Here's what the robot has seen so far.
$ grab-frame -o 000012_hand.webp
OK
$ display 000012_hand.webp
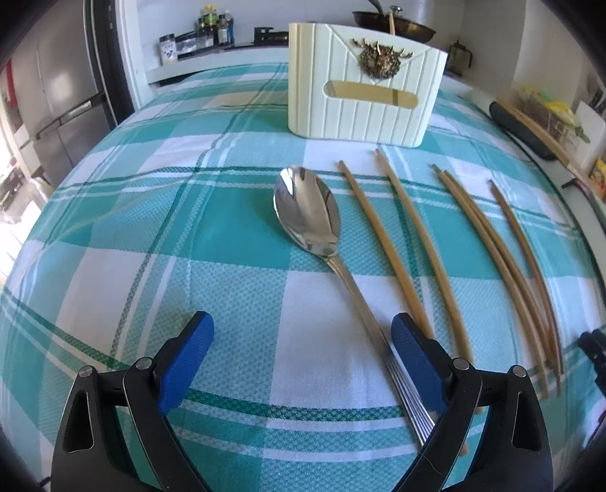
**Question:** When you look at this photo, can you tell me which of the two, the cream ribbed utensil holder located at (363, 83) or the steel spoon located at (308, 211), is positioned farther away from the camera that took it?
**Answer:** The cream ribbed utensil holder.

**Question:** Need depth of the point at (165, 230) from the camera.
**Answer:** 15.0 cm.

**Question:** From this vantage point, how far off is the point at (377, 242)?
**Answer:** 14.8 cm.

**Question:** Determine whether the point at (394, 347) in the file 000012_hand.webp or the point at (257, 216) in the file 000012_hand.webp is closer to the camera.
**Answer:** The point at (394, 347) in the file 000012_hand.webp.

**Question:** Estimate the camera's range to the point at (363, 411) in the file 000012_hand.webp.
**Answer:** 9.0 cm.

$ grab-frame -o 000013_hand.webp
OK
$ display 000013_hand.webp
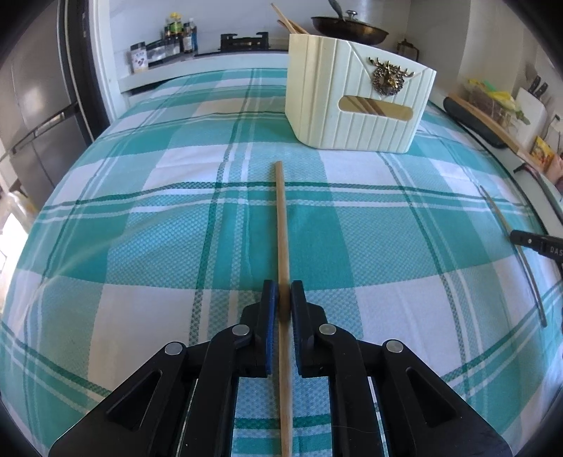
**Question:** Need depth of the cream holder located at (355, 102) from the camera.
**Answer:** 18.1 cm.

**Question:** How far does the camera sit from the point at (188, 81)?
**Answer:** 44.0 cm.

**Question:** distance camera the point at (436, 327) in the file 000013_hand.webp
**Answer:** 10.9 cm.

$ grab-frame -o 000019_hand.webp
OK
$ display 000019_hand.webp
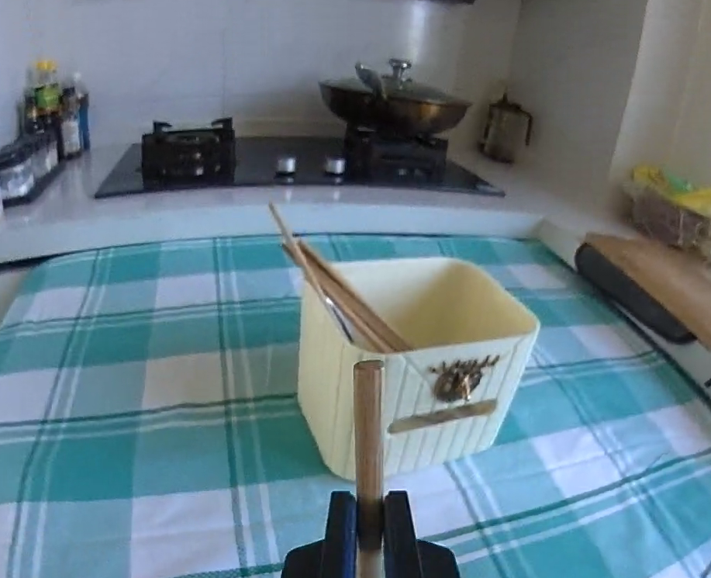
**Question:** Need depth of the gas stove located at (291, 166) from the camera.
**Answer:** 82.7 cm.

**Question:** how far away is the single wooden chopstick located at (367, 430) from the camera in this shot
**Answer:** 11.0 cm.

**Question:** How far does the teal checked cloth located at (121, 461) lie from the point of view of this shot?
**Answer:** 33.4 cm.

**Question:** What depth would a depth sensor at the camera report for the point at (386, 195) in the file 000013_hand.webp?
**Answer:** 18.5 cm.

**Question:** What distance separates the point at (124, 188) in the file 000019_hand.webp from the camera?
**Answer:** 73.2 cm.

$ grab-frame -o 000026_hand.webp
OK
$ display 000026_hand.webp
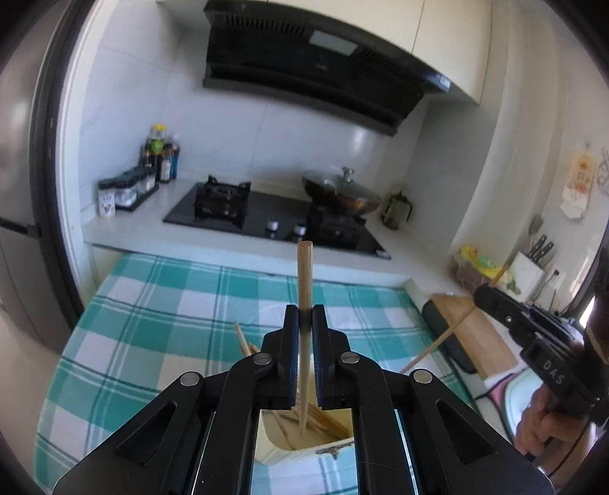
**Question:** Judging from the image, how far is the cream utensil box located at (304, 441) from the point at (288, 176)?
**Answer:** 103.0 cm.

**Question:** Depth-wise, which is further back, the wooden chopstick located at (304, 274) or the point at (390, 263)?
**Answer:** The point at (390, 263).

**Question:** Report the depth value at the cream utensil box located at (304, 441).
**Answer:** 26.6 cm.

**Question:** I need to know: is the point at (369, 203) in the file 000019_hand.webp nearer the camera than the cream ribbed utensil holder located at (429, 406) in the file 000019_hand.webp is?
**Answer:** No.

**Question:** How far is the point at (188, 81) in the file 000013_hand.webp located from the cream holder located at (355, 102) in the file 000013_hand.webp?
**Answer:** 49.7 cm.

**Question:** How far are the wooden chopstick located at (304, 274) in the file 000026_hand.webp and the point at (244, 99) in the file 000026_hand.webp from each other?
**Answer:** 103.2 cm.

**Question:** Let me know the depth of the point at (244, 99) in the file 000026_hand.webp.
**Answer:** 85.1 cm.

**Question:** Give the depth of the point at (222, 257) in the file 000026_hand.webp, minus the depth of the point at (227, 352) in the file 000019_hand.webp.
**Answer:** 9.7 cm.

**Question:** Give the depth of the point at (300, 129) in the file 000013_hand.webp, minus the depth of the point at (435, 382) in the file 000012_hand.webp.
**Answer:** 15.7 cm.

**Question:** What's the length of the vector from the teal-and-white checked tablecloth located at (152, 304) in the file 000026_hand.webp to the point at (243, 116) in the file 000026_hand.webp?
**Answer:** 85.7 cm.

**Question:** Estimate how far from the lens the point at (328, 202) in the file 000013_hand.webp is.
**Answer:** 17.5 cm.

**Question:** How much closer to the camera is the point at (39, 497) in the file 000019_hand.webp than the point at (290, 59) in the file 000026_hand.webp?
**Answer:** 36.9 cm.

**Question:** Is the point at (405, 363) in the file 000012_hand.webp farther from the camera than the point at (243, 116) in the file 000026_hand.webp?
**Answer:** No.

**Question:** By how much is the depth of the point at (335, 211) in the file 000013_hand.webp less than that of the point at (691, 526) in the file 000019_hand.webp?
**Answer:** 15.4 cm.

